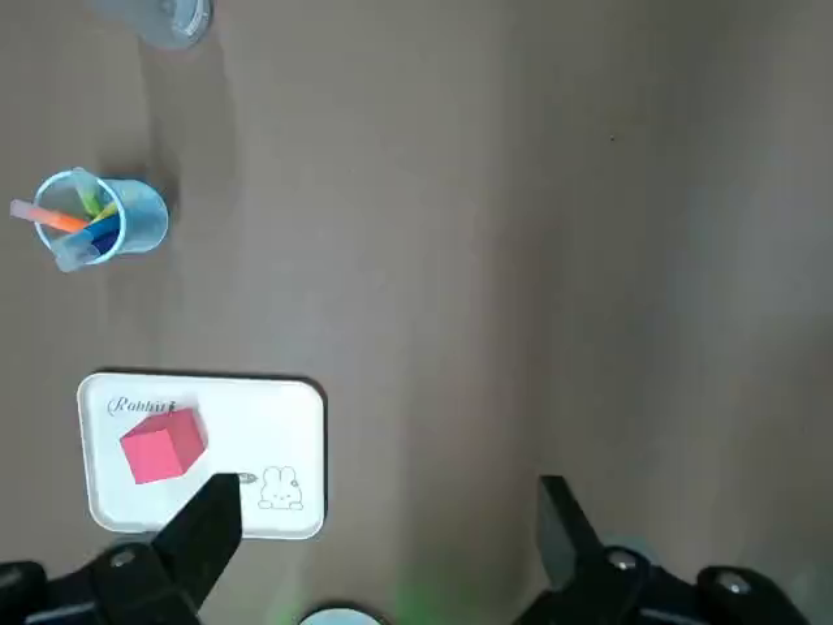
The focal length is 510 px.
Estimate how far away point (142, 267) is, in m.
0.59
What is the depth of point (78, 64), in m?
0.54
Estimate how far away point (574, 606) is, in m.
0.08
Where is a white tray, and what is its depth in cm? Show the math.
Position in the image: (264, 423)
Opposite edges: (84, 451), (324, 461)
Apparent size = sqrt((324 - 84)^2 + (461 - 451)^2) = 240 px
Physical size: about 30.8 cm
Distance from the camera = focal length * physical size / apparent size = 510 * 30.8 / 240 = 65.5 cm
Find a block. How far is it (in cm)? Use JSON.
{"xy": [163, 445], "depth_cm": 57.3}
